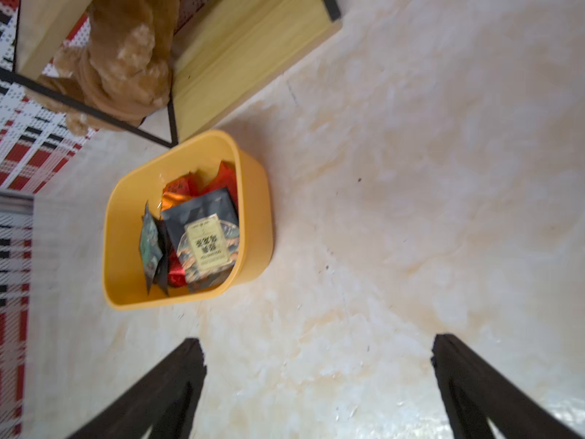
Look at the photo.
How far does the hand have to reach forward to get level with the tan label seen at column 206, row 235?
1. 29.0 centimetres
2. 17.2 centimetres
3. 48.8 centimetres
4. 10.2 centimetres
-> 2
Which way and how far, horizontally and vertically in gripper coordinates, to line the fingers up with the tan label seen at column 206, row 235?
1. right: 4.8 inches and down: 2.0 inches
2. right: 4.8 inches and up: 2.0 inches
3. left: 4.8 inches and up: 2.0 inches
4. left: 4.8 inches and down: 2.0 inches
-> 4
